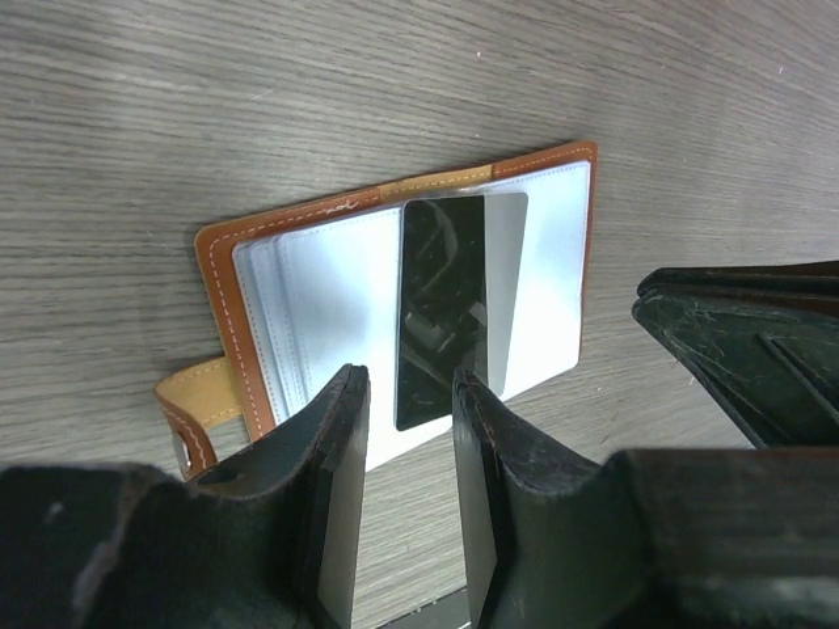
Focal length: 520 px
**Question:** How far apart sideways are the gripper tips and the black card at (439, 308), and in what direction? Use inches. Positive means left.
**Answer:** -0.4

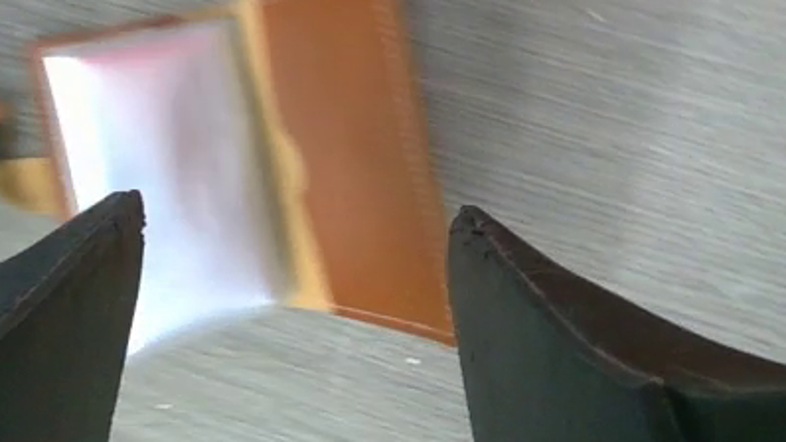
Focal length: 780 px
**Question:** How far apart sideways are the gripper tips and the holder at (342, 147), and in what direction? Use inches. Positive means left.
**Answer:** -0.6

